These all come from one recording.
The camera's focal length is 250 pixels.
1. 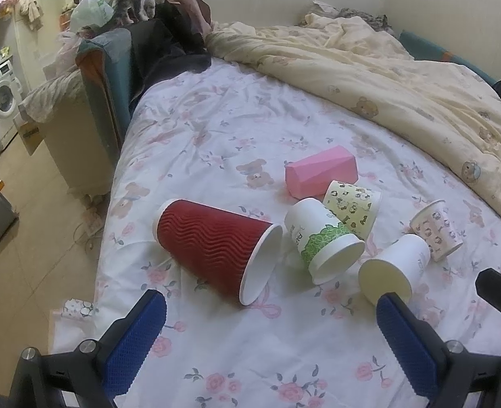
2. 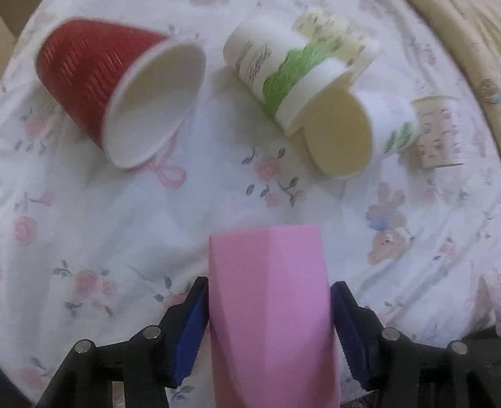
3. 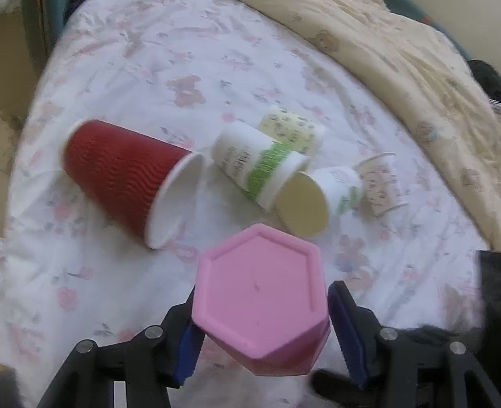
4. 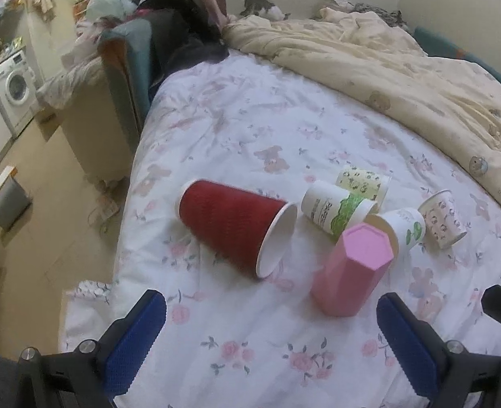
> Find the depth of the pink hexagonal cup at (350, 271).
19.6cm
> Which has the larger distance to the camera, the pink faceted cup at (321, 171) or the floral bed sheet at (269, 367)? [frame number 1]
the pink faceted cup
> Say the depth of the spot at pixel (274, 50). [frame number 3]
42.1cm
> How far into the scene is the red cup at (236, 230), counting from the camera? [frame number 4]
23.9cm
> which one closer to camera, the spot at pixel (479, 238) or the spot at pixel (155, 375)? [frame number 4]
the spot at pixel (155, 375)
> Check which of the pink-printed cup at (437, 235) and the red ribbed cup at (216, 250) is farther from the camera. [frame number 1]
the pink-printed cup
